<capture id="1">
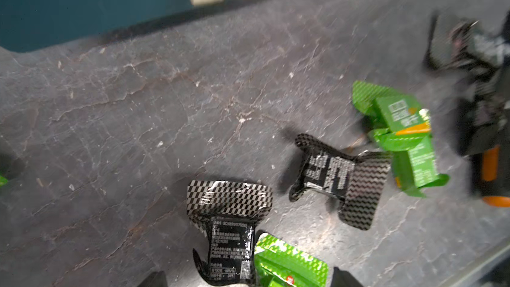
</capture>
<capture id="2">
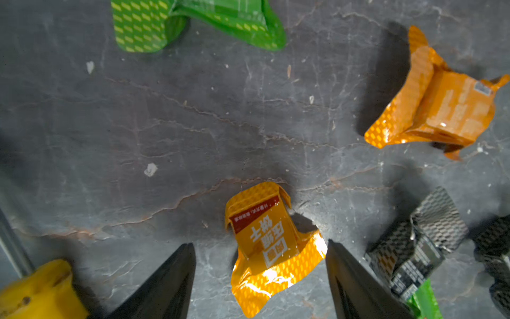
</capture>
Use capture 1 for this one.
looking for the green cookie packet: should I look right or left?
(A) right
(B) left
(A)
